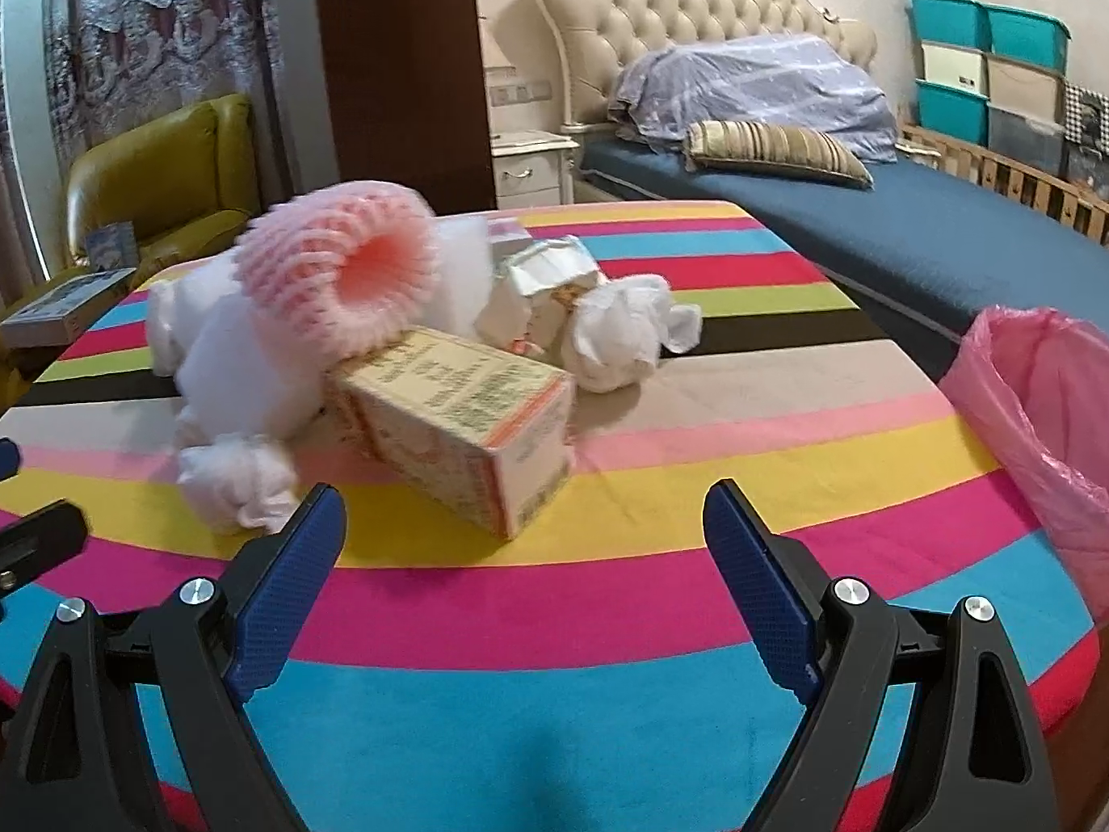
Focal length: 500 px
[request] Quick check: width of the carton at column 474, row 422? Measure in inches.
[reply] ~2.5 inches
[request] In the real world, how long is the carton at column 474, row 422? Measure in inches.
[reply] ~3.7 inches
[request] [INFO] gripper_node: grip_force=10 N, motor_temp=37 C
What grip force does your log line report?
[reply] 10 N
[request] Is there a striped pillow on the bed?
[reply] Yes, there is.
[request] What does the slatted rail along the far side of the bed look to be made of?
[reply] It seems to be made of wood.
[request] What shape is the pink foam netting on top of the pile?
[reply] A rounded ring with a hollow middle
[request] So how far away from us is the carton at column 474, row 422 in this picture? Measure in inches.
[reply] ~6.3 inches
